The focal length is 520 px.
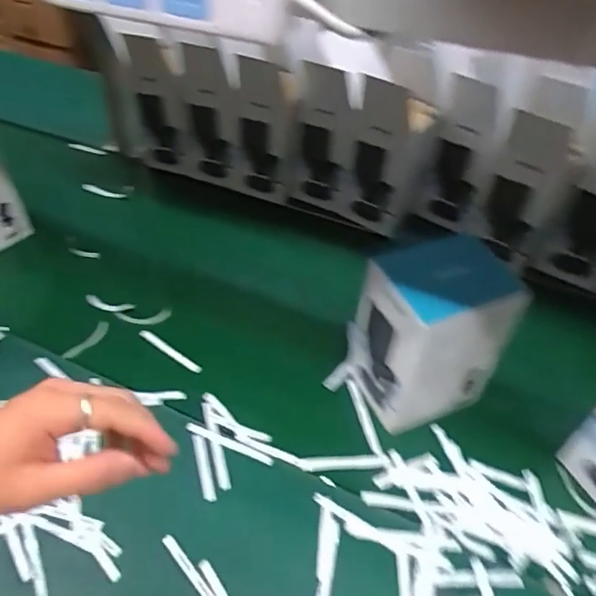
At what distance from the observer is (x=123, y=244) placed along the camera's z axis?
1.037 m

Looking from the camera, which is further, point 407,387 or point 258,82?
point 258,82

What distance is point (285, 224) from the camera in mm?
1058

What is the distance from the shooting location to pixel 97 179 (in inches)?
42.42

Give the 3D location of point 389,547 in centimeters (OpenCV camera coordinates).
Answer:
(10.4, 28.5, 62.7)

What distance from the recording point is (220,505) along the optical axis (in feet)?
2.157

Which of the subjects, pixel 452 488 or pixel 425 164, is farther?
pixel 425 164

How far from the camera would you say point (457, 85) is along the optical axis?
0.831 metres

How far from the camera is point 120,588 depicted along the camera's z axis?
23.66 inches

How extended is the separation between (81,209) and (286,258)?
0.460 m

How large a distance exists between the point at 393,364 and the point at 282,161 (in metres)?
0.509

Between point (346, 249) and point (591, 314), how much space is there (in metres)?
0.443

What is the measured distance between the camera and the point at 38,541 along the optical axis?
610 millimetres

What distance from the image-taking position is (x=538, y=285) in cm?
95.5

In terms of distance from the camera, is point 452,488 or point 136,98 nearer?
point 452,488

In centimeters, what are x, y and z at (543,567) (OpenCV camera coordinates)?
(27.8, 30.5, 63.3)

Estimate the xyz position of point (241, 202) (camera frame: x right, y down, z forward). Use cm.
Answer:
(-12.2, -20.5, 108.5)

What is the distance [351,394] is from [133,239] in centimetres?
56.8

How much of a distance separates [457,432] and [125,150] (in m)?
0.942

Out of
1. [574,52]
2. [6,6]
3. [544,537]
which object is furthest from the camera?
[6,6]

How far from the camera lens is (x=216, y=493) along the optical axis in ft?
2.155

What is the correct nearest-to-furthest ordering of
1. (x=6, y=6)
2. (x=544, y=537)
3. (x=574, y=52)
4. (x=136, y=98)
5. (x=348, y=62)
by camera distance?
(x=574, y=52) < (x=544, y=537) < (x=348, y=62) < (x=136, y=98) < (x=6, y=6)

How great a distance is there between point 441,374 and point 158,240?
652mm
